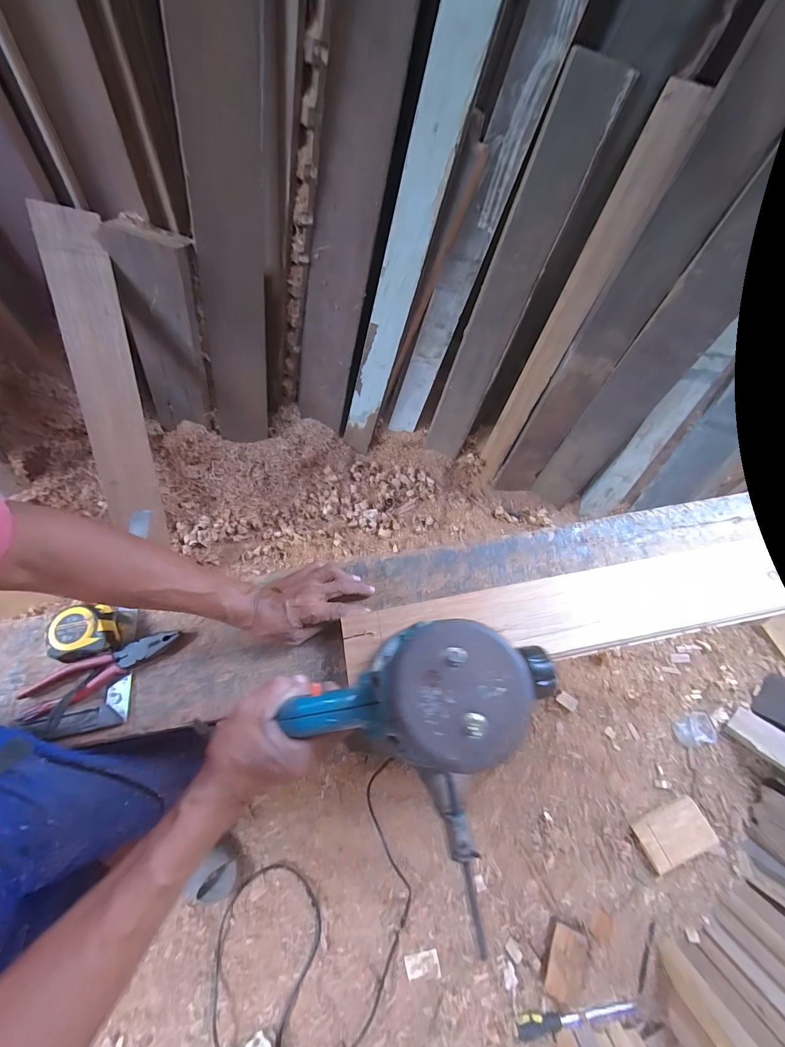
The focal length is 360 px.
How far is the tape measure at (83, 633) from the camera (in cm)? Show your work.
Edge pixels: (45, 634), (120, 634)
True size across the line of sight: about 9.8 cm
Size in pixels = 120 - 45 = 75 px
Depth = focal length * true size / size in pixels = 360 * 9.8 / 75 = 47.0 cm
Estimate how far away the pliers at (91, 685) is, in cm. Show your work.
Edge pixels: (24, 720), (178, 631)
True size across the line of sight: about 22.6 cm
Size in pixels = sqrt((178 - 24)^2 + (720 - 631)^2) = 178 px
Depth = focal length * true size / size in pixels = 360 * 22.6 / 178 = 45.7 cm
